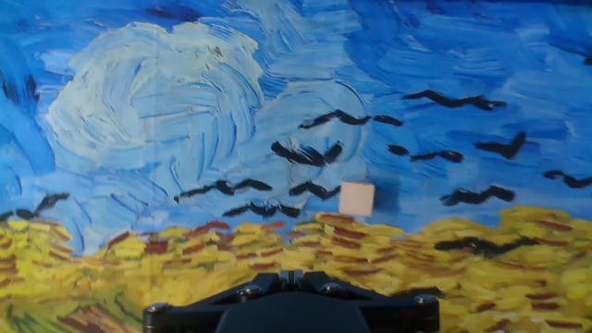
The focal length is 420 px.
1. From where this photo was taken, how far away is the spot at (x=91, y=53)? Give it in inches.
17.0
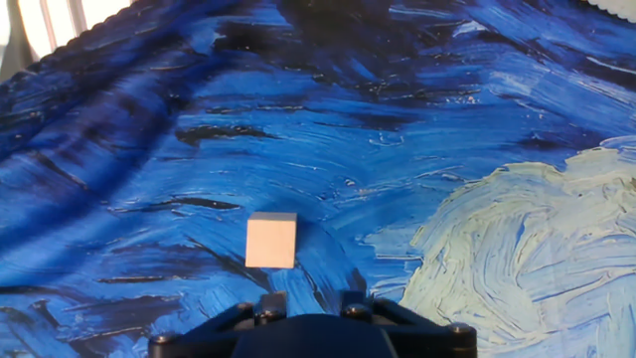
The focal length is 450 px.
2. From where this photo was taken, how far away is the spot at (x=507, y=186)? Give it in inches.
11.8
